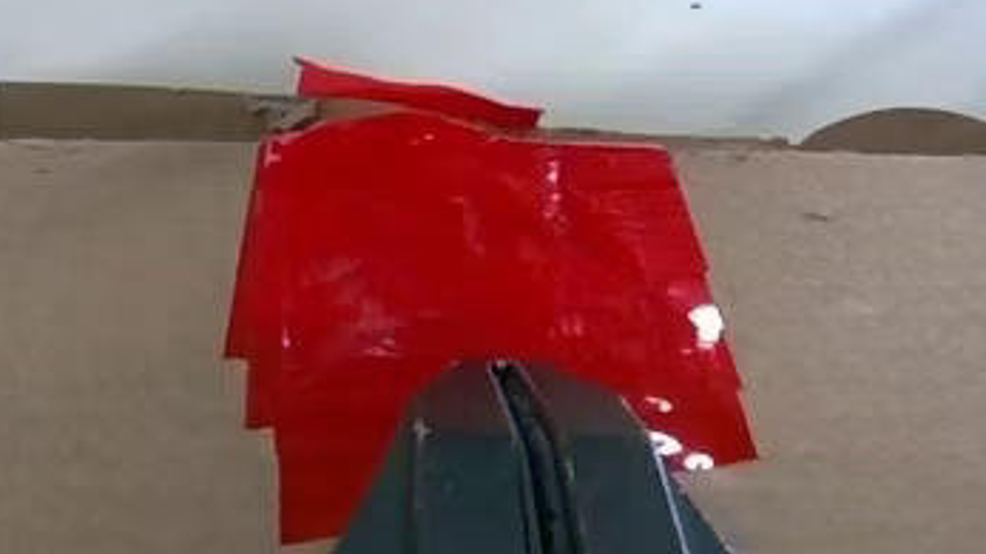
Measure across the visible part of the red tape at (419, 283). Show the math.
Physical span ≈ 5.1 cm
Edges: (227, 318), (697, 233)
Span in pixels = √((697 − 227)² + (318 − 233)²) = 478 px
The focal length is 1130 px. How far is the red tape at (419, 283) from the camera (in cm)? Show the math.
Distance = focal length × physical span / span in pixels = 1130 × 5.1 / 478 = 12.1 cm
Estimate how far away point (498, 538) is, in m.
0.068
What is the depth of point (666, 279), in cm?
11.6
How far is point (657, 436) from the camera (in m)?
0.108
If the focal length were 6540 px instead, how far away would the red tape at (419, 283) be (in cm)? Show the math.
Distance = focal length × physical span / span in pixels = 6540 × 5.1 / 478 = 69.8 cm
